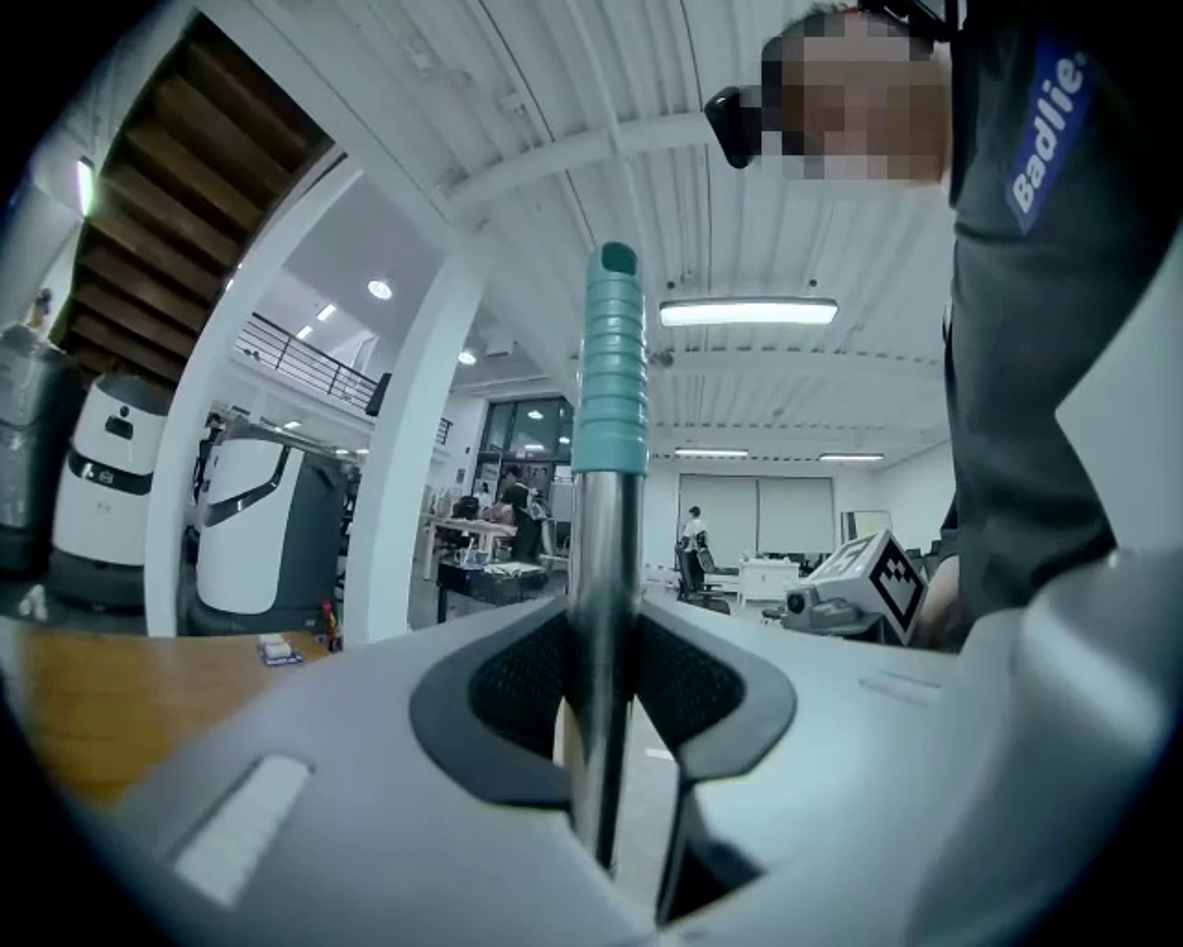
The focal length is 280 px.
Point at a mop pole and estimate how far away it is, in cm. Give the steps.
Location: (610, 407)
Opposite edges: (571, 555), (640, 557)
Size in pixels = √((640 − 571)² + (557 − 555)²) = 69 px
True size ≈ 2.1 cm
Distance = focal length × true size / size in pixels = 280 × 2.1 / 69 = 8.5 cm
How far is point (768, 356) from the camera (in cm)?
222.0
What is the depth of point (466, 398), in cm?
778.4
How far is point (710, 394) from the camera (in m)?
3.18
